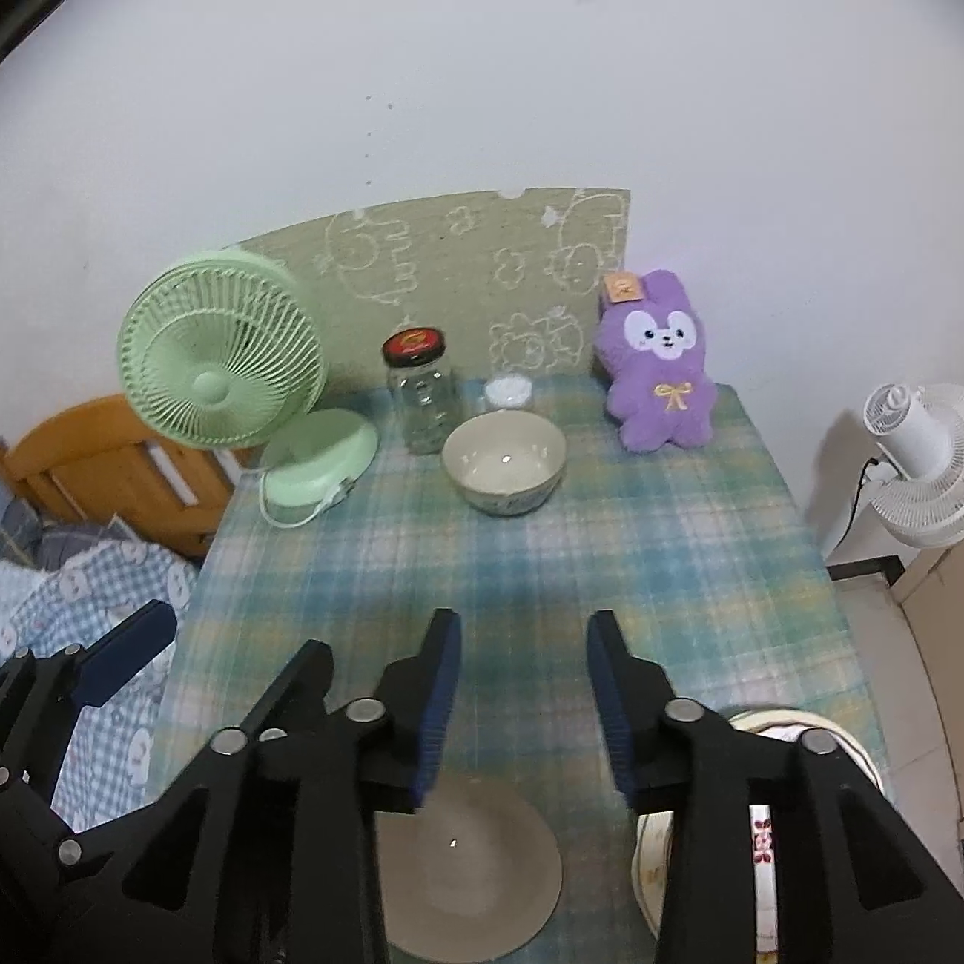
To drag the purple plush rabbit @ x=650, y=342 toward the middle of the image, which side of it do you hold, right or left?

Left.

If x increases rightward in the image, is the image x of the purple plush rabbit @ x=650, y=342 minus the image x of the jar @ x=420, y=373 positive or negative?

Positive.

